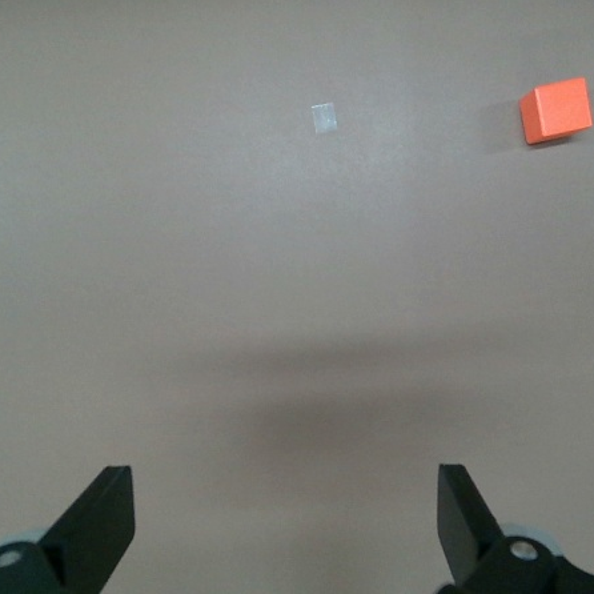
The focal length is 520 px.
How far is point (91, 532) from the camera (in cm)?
12.3
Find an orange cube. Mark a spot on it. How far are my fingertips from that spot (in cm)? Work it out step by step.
Where the fingertips would meet: at (287, 475), depth ≈ 16.4 cm
Orange cube: at (557, 108), depth ≈ 50.9 cm
Forward = object depth − fingertip depth = 50.9 − 16.4 = 34.5 cm
Right of the fingertips ≈ 24.6 cm
Down from the fingertips ≈ -23.3 cm
Total distance = √(forward² + right² + down²) = √(34.5² + 24.6² + (-23.3)²) = 48.4 cm
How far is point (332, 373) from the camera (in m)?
0.592
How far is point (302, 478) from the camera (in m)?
0.606
